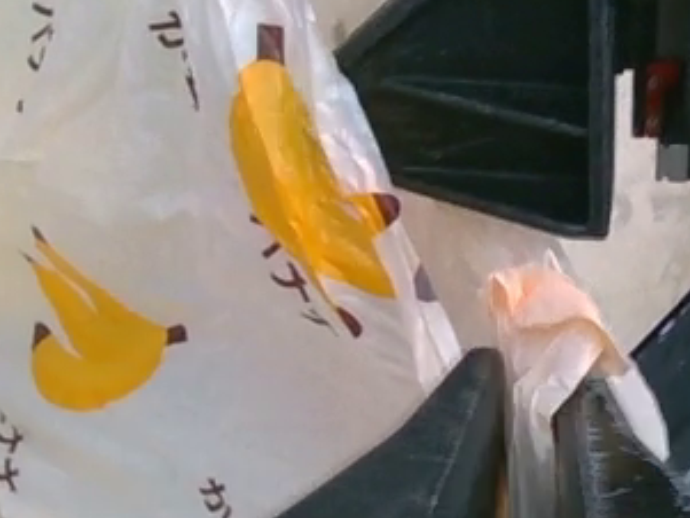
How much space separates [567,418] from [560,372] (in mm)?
13

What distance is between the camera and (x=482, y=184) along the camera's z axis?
0.20 m

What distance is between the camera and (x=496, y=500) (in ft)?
0.40

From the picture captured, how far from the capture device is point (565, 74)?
18.8 cm

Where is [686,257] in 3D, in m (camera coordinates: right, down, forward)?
(0.188, 0.000, 0.524)

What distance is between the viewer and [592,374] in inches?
5.02

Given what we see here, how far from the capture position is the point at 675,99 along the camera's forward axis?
18.6 cm

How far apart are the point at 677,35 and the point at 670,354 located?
14.05 inches

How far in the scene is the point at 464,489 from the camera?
9.8cm

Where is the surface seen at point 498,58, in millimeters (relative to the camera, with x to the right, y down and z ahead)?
(30, -40, 193)

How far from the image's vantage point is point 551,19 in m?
0.18

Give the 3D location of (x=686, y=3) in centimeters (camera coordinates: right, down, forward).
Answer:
(6.1, -4.7, 16.9)

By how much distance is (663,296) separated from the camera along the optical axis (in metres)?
0.51

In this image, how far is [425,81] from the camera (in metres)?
0.20
